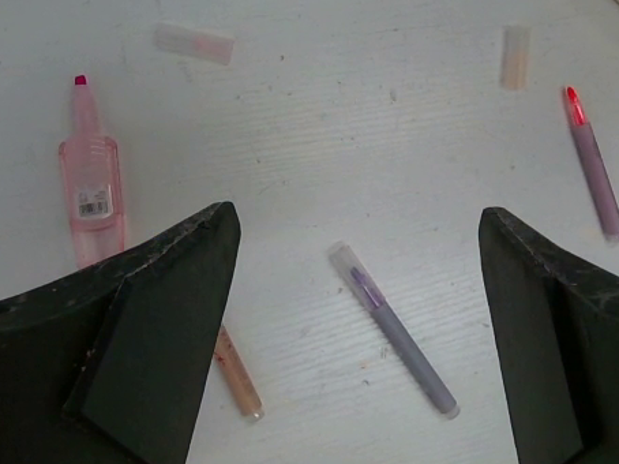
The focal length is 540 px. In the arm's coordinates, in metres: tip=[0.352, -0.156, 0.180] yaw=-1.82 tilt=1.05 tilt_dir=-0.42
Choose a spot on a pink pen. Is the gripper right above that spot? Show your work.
Pink pen: pixel (87, 153)
Where the gripper would land: (288, 224)
Offset right in the image ≈ -0.105 m
Offset up in the image ≈ 0.034 m
Image right, in the arm's axes = (cos(yaw), sin(yaw)) = (cos(-1.82), sin(-1.82)) = (-0.247, -0.969)
Image up, in the arm's axes = (-sin(yaw), cos(yaw)) = (0.969, -0.247)
Move = offset right * image right + offset up * image up = -0.105 * (-0.247, -0.969) + 0.034 * (0.969, -0.247) = (0.059, 0.093) m
New position = tip + move = (0.352, -0.156) + (0.059, 0.093) = (0.411, -0.063) m
Distance to move = sqrt(0.059^2 + 0.093^2) = 0.110 m
Lined up (within 0.02 m)? 0.110 >= 0.02, so no
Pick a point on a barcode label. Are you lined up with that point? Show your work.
Barcode label: pixel (93, 201)
Where the gripper would land: (288, 224)
Offset right in the image ≈ -0.101 m
Offset up in the image ≈ 0.010 m
Image right, in the arm's axes = (cos(yaw), sin(yaw)) = (cos(-1.82), sin(-1.82)) = (-0.247, -0.969)
Image up, in the arm's axes = (-sin(yaw), cos(yaw)) = (0.969, -0.247)
Move = offset right * image right + offset up * image up = -0.101 * (-0.247, -0.969) + 0.010 * (0.969, -0.247) = (0.035, 0.095) m
New position = tip + move = (0.352, -0.156) + (0.035, 0.095) = (0.387, -0.061) m
Distance to move = sqrt(0.035^2 + 0.095^2) = 0.101 m
Lined up (within 0.02 m)? 0.101 >= 0.02, so no
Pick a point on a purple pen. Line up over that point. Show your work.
Purple pen: pixel (581, 128)
Where the gripper would land: (288, 224)
Offset right in the image ≈ 0.186 m
Offset up in the image ≈ 0.063 m
Image right, in the arm's axes = (cos(yaw), sin(yaw)) = (cos(-1.82), sin(-1.82)) = (-0.247, -0.969)
Image up, in the arm's axes = (-sin(yaw), cos(yaw)) = (0.969, -0.247)
Move = offset right * image right + offset up * image up = 0.186 * (-0.247, -0.969) + 0.063 * (0.969, -0.247) = (0.015, -0.196) m
New position = tip + move = (0.352, -0.156) + (0.015, -0.196) = (0.367, -0.352) m
Distance to move = sqrt(0.015^2 + (-0.196)^2) = 0.197 m
Lined up before the move (within 0.02 m)? 0.197 >= 0.02, so no
